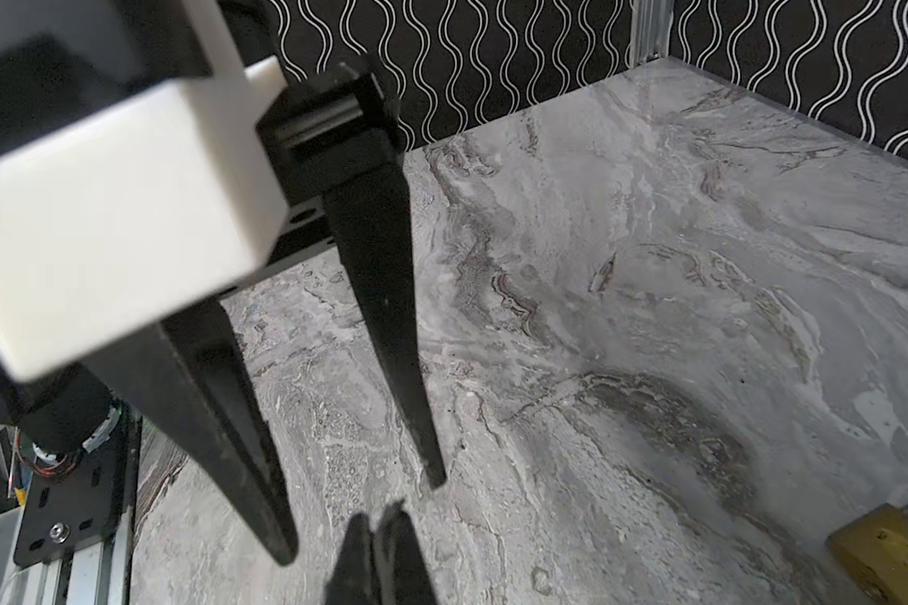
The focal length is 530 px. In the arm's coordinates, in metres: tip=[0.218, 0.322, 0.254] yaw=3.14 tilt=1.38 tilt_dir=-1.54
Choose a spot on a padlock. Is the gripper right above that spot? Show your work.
Padlock: pixel (898, 561)
Going straight down, the gripper lands at: (371, 542)
Offset right in the image ≈ 0.225 m
Offset up in the image ≈ 0.069 m (measured in the arm's xy plane; from this camera angle, the point appears below the landing spot)
Image right, in the arm's axes = (cos(yaw), sin(yaw)) = (cos(3.14), sin(3.14)) = (-1.000, 0.002)
Image up, in the arm's axes = (-sin(yaw), cos(yaw)) = (-0.002, -1.000)
Move = offset right · image right + offset up · image up = 0.225 · (-1.000, 0.002) + 0.069 · (-0.002, -1.000) = (-0.225, -0.069) m
New position = tip + move = (0.218, 0.322) + (-0.225, -0.069) = (-0.007, 0.253) m
Length of the move = √((-0.225)² + (-0.069)²) = 0.235 m
Lined up (within 0.02 m)? 0.235 ≥ 0.02, so no
